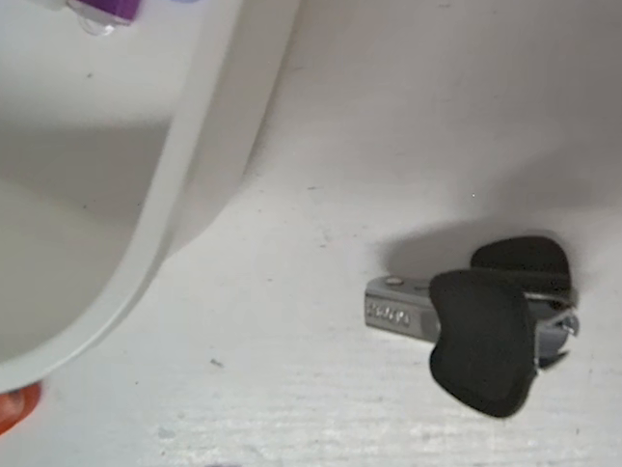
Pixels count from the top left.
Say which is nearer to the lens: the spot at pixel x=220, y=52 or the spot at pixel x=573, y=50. The spot at pixel x=220, y=52
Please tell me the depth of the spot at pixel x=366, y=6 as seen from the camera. 0.168 m
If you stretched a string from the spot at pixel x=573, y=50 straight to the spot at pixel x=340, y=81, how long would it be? 0.062 m
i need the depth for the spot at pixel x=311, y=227 0.184 m
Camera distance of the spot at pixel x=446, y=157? 0.170 m
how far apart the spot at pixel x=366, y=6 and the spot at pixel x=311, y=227 0.058 m
